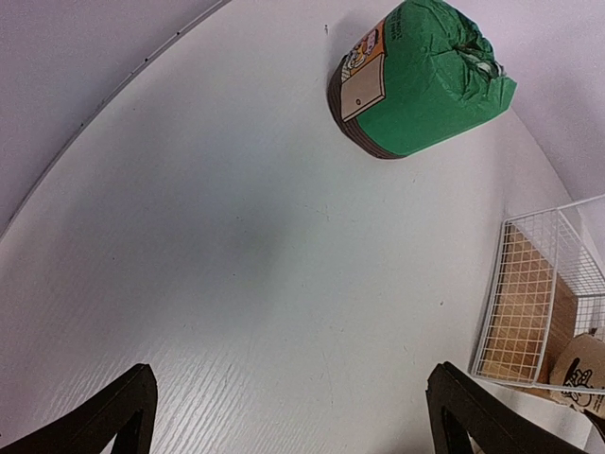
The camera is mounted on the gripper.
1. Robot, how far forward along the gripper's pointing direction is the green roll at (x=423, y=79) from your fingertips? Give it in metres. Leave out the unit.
0.146
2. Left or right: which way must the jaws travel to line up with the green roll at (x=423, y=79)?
right
